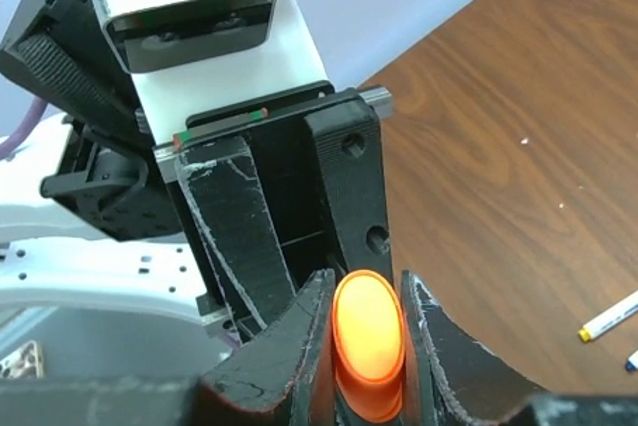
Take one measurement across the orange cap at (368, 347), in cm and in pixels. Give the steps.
Physical size ≈ 3.2 cm
Edge pixels: (368, 270), (368, 419)
Size in the image = 419 − 270 = 149 px
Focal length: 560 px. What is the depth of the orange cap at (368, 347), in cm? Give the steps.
Distance from the camera = focal length × physical size / size in the image = 560 × 3.2 / 149 = 12.0 cm
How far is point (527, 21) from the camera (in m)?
0.66
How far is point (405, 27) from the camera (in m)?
0.73
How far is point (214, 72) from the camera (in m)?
0.17
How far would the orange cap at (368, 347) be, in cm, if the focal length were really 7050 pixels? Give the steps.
Distance from the camera = focal length × physical size / size in the image = 7050 × 3.2 / 149 = 151.4 cm
